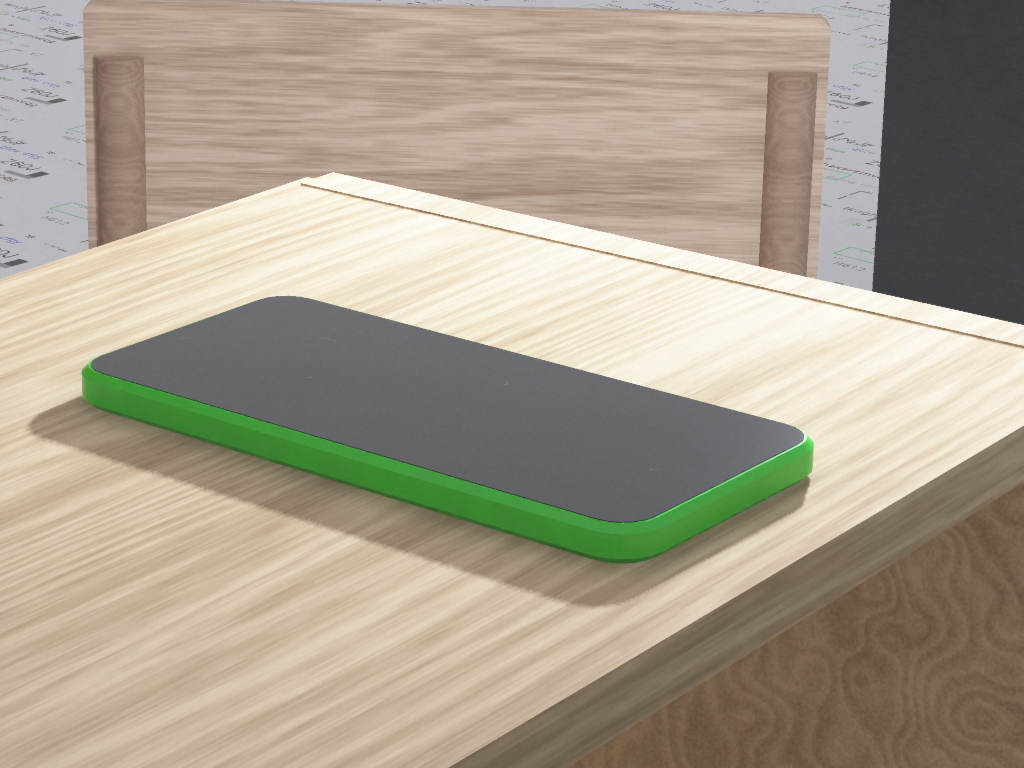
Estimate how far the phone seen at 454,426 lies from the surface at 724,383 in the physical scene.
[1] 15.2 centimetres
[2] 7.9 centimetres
2
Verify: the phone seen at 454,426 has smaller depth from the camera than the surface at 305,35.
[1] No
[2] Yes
2
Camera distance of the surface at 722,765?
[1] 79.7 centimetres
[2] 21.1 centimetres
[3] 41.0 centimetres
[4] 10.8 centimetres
1
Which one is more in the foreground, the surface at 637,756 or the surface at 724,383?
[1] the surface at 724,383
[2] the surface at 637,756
1
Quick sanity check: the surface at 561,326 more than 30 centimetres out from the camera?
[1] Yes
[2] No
1
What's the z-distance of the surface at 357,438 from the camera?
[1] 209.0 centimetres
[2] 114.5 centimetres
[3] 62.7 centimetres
3
